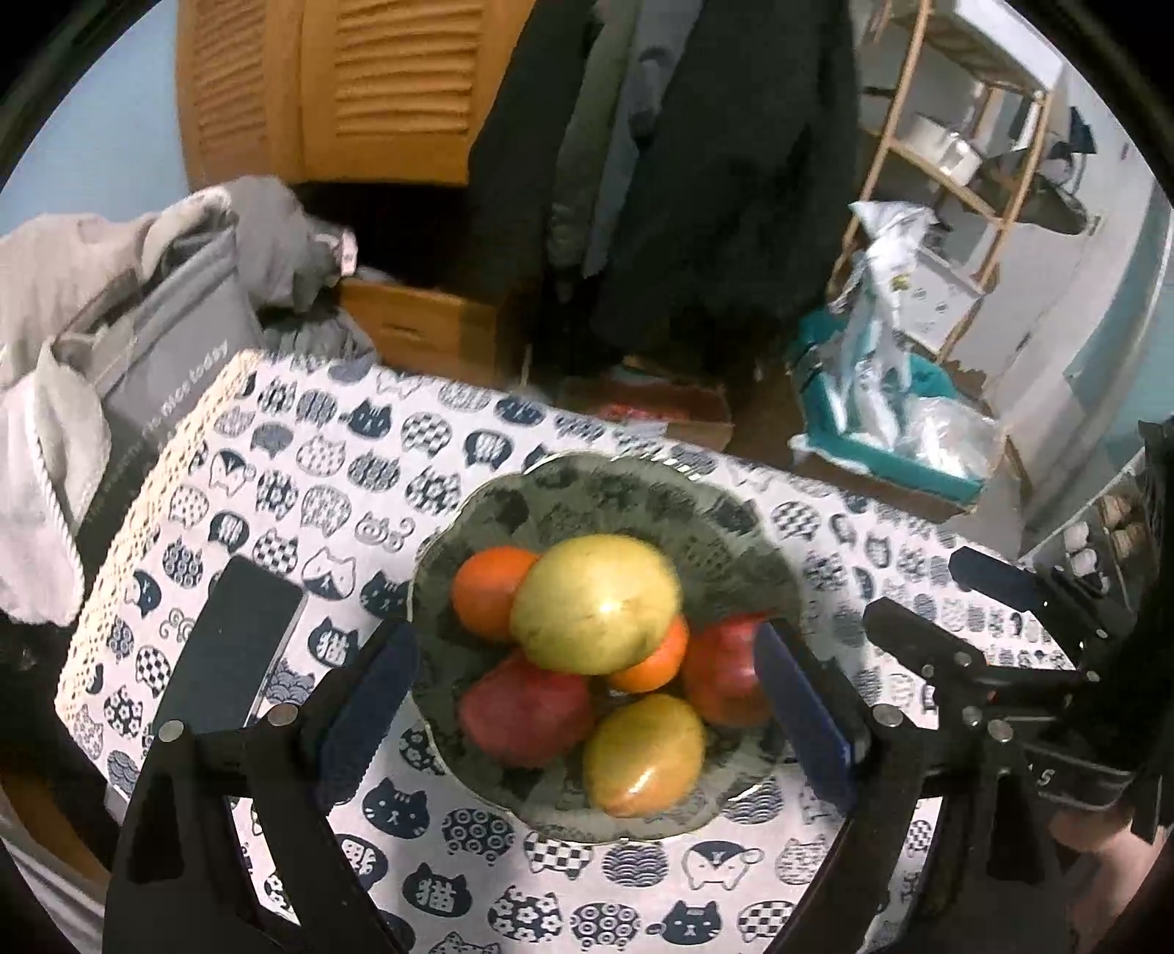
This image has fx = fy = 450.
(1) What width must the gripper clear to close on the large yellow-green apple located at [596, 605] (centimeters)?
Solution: About 7.8cm, judging by the image.
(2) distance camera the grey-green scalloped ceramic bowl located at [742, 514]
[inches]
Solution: Approximately 13.5in.
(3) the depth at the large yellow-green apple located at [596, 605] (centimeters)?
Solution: The camera is 18.7cm from the large yellow-green apple located at [596, 605].
